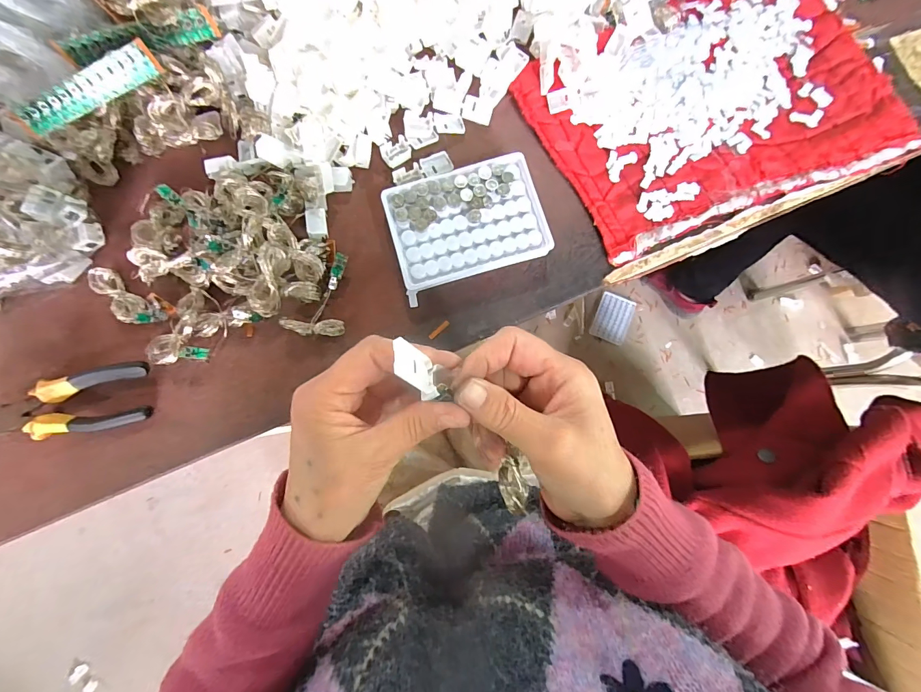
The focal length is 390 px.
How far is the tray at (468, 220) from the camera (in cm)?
34.3
